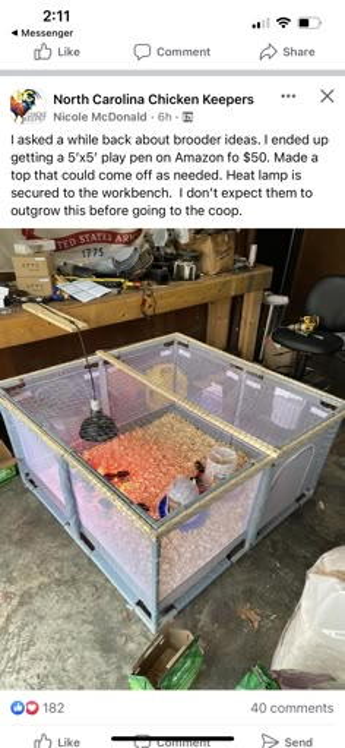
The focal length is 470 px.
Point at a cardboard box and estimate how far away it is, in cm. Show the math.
Position in the image: (168, 662)
Edges: (132, 688), (198, 641)
Apparent span = sqrt((198 - 132)**2 + (688 - 641)**2) = 81 px
Actual span ~ 35.3 cm
Depth = focal length * actual span / apparent span = 470 * 35.3 / 81 = 204.8 cm
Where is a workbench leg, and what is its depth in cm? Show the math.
Position in the image: (249, 324)
Edges: (246, 359), (253, 292)
Apparent span = sqrt((253 - 246)**2 + (359 - 292)**2) = 67 px
Actual span ~ 63.9 cm
Depth = focal length * actual span / apparent span = 470 * 63.9 / 67 = 448.3 cm
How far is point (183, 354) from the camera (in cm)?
342.2
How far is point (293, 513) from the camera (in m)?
2.960
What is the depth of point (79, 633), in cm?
227.6
